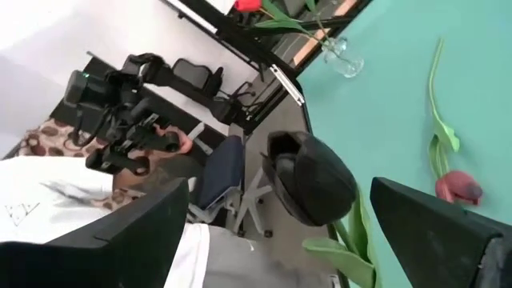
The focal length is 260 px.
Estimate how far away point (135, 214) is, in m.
0.071
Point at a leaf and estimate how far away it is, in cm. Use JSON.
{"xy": [326, 248], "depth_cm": 11.4}
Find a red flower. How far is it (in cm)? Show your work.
Location: (458, 186)
Edges: (458, 198), (460, 171)
Size in the image = sqrt((460 - 458)^2 + (198 - 171)^2) = 27 px
True size ≈ 3.3 cm
Distance from the camera = focal length * true size / size in the image = 260 * 3.3 / 27 = 31.8 cm
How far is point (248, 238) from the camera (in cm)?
217.0
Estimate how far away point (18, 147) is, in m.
1.894
